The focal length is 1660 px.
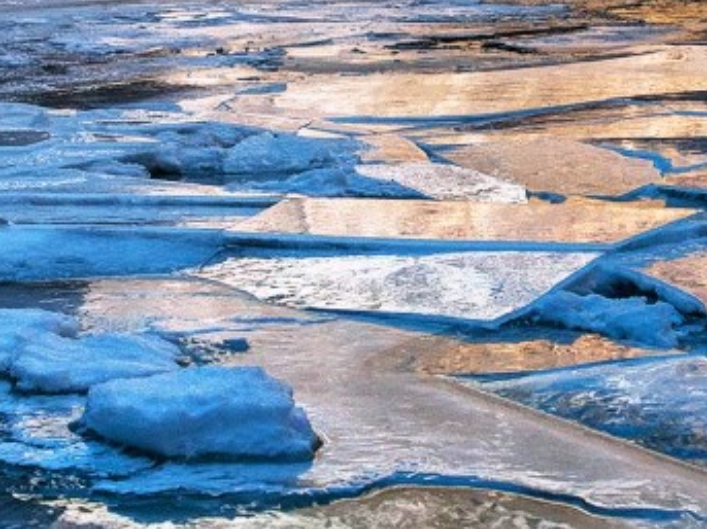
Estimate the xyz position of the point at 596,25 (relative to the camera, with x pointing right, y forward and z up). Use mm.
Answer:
(3042, 20524, 2987)

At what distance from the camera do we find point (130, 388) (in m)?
3.82

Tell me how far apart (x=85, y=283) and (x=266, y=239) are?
776 mm

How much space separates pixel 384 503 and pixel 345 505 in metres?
0.08

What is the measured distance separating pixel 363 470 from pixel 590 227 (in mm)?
2849

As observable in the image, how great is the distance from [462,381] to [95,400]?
945mm

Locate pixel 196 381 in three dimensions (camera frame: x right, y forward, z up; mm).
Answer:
(-351, 3803, -262)

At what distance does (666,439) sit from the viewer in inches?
147

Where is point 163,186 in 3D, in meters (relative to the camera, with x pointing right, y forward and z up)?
(-0.83, 7.35, 0.35)

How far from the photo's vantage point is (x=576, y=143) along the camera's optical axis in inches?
342

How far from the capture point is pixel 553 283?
5.16 metres

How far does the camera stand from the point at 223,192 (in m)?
7.16

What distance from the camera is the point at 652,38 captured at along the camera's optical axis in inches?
701

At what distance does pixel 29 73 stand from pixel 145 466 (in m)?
10.9

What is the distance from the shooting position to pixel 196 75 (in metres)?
13.7

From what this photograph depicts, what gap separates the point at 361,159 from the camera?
26.0 ft

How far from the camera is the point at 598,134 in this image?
29.9 ft
